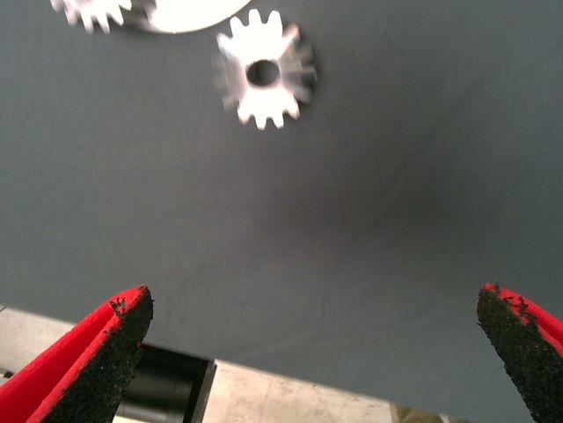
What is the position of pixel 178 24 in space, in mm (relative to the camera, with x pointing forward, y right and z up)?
(173, -56, 94)

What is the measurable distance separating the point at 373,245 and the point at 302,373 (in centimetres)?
14.8

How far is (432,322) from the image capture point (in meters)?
0.268

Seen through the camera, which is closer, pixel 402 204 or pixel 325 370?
pixel 402 204

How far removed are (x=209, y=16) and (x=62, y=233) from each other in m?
0.190

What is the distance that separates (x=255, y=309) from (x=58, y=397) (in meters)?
0.221

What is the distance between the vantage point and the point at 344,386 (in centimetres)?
31.0

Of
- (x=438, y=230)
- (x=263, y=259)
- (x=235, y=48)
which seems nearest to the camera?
(x=235, y=48)

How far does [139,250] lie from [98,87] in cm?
11.7

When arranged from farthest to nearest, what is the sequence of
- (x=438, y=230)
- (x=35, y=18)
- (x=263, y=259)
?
(x=263, y=259) > (x=438, y=230) > (x=35, y=18)

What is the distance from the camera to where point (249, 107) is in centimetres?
17.0

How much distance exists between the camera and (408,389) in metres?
0.308

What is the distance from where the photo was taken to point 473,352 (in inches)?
11.08

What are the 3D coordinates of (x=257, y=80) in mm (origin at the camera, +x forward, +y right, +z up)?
(171, -15, 64)

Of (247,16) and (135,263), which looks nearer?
(247,16)

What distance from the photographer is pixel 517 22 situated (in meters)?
0.171

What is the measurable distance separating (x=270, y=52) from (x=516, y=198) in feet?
0.587

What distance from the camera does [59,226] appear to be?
0.808 feet

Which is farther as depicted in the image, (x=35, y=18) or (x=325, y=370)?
(x=325, y=370)

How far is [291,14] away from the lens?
6.88 inches

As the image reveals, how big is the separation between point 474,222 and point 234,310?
191 mm

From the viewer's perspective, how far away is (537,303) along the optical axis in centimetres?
25.4

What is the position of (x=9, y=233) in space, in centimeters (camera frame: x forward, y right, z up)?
(25.2, -20.9, -2.0)
